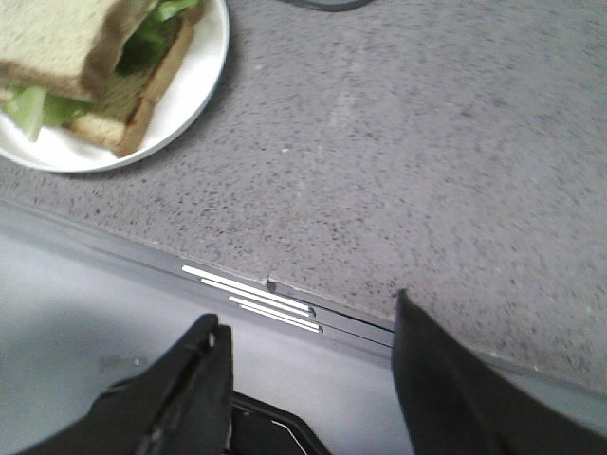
As for pixel 107,62 and pixel 128,243, the farther away is pixel 128,243.
The scene depth at pixel 131,144 is 300 millimetres.
Of pixel 500,27 and pixel 429,407, the shallower in depth is pixel 429,407.
Taking depth into account, pixel 429,407 and pixel 500,27 are 308 millimetres apart.
